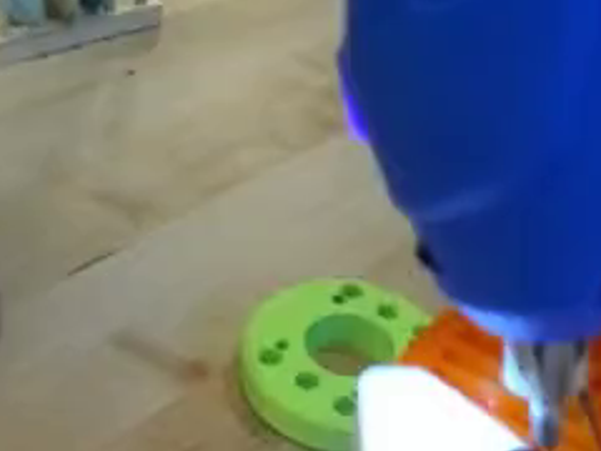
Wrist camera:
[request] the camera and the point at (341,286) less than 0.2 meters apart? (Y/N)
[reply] N
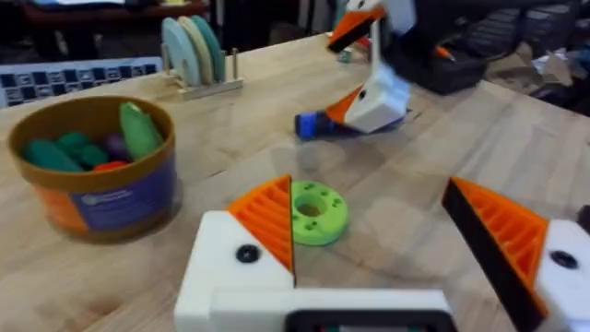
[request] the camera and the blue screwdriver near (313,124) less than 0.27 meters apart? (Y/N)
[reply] N
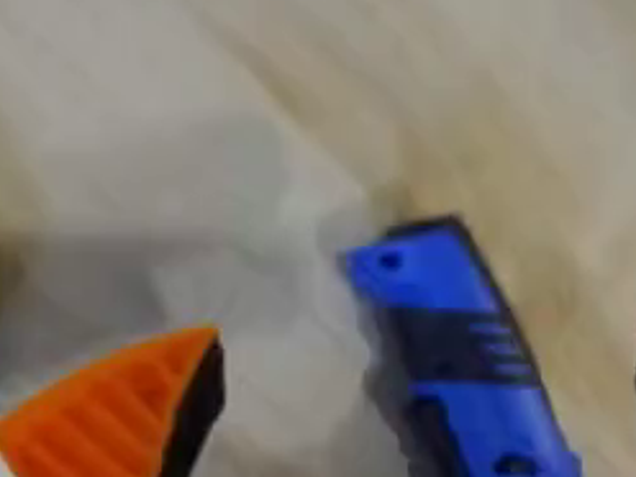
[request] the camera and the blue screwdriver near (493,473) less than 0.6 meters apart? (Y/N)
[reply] Y
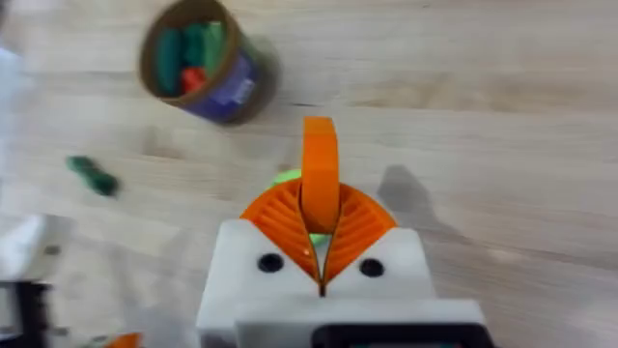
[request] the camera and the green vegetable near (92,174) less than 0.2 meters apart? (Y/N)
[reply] N
